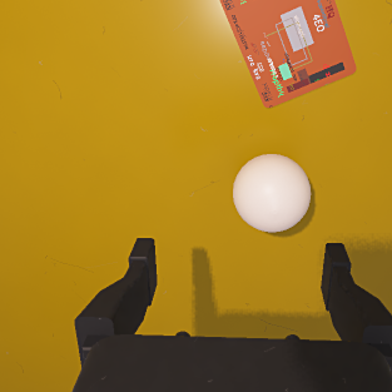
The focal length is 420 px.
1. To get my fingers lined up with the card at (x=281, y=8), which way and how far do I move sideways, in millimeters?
20mm right
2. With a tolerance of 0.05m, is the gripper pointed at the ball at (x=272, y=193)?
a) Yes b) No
a)
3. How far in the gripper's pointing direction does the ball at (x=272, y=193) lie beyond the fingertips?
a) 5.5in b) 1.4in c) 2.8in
b)
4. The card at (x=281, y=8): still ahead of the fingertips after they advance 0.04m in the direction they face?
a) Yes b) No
a)
